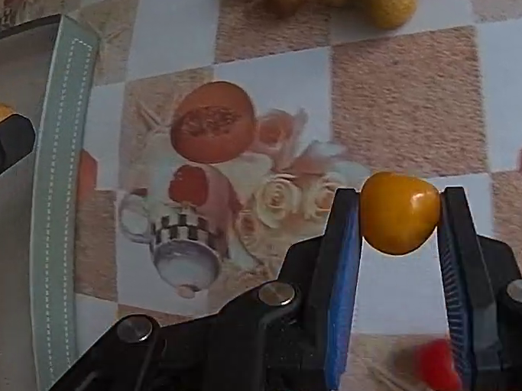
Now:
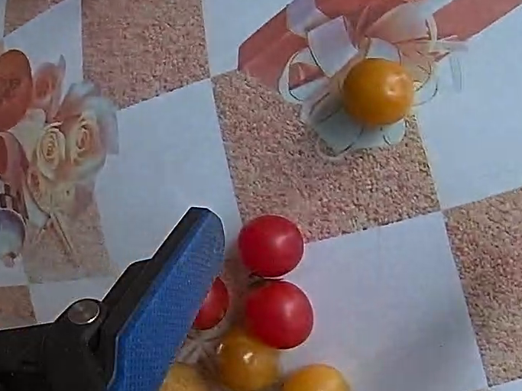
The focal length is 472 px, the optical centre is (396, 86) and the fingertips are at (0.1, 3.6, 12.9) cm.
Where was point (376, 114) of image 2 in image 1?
out of view
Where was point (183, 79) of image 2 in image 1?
[458, 167]
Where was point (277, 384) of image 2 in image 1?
out of view
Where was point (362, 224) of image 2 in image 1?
out of view
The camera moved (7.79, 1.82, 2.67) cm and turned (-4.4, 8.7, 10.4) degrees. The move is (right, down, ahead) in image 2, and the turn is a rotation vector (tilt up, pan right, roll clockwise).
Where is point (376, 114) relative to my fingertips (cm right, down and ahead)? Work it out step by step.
In image 1: out of view, so can't triangulate
Depth ~ 13.4 cm
Right of the camera = (x - centre x) * depth / focal length = (376 - 396) * 13.4 / 472 = -0.6 cm
Down from the camera = (y - centre y) * depth / focal length = (114 - 86) * 13.4 / 472 = 0.8 cm
From the fingertips = (right, down, depth) - fingertips = (-0.6, 0.8, 13.4) - (0.1, 3.6, 12.9) = (-0.7, -2.8, 0.5) cm
Would closing now pinch that exact spot? no
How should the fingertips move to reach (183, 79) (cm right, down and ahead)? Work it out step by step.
In image 1: (458, 167)
Lens distortion: too large to triangulate
Depth ~ 15.9 cm
Right of the camera ~ -7.7 cm
Down from the camera ~ -0.3 cm
From the fingertips = (right, down, depth) - fingertips = (-7.7, -0.3, 15.9) - (0.1, 3.6, 12.9) = (-7.8, -3.9, 3.0) cm
Would closing now pinch that exact spot? no
